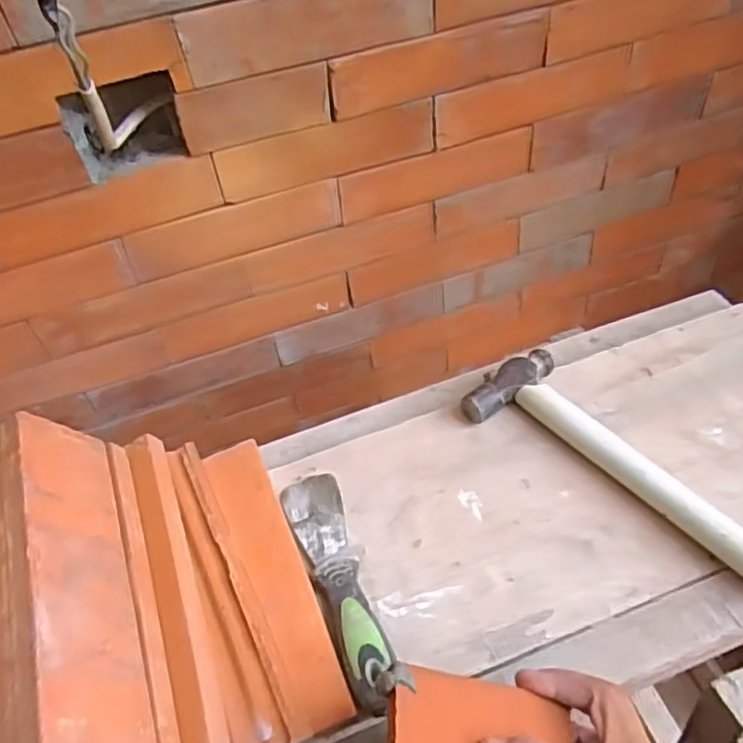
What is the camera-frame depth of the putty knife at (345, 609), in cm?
46.8
